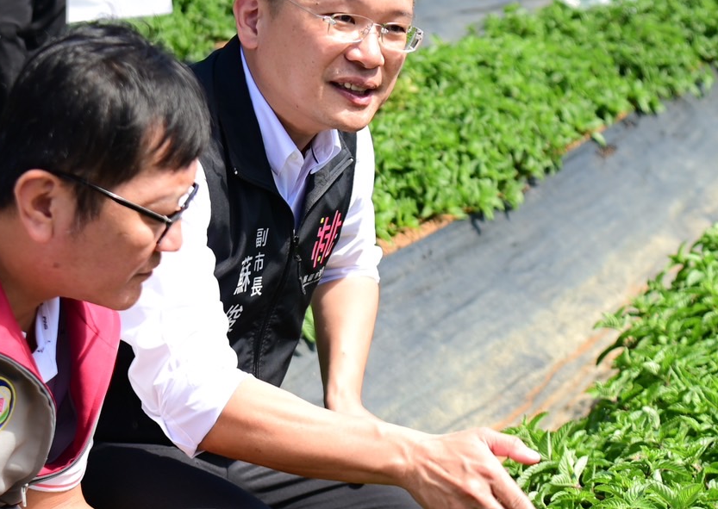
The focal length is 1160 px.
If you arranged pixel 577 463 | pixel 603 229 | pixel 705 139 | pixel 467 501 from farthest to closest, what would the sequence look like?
1. pixel 705 139
2. pixel 603 229
3. pixel 577 463
4. pixel 467 501

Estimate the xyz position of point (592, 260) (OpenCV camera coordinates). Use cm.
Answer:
(96, 3, 490)

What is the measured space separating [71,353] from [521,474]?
101cm

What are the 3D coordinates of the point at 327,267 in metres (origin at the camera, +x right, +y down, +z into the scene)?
(-0.08, 0.03, 2.92)

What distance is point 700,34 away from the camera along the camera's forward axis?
6.57 meters

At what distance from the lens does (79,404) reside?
202cm

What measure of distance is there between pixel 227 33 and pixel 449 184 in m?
1.85

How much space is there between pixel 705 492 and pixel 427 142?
263cm

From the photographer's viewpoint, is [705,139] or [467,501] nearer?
[467,501]

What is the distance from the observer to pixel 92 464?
247 cm

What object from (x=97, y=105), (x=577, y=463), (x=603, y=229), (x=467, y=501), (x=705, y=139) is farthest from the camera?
(x=705, y=139)

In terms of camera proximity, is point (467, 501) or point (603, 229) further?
point (603, 229)

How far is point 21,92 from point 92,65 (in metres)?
0.13

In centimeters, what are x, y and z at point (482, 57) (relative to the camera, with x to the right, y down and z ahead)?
(60, -96, 572)

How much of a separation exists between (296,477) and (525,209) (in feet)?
7.94

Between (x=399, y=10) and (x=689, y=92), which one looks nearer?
(x=399, y=10)

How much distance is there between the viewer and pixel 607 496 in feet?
8.13

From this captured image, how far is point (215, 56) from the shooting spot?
265 cm

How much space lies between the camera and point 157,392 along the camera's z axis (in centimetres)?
222

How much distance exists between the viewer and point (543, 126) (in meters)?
5.17

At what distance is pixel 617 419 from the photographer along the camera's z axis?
2904 millimetres

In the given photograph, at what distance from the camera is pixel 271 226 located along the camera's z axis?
2.57 m

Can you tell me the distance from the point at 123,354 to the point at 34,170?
0.79 meters
